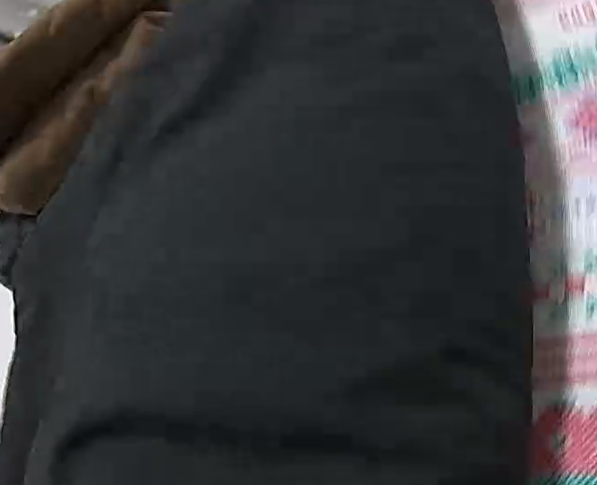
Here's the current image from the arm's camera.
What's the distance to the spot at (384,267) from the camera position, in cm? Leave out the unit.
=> 11.2
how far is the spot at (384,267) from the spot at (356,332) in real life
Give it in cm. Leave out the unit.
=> 1.5
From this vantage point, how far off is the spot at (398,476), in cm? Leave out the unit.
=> 9.2
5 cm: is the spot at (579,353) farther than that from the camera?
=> yes
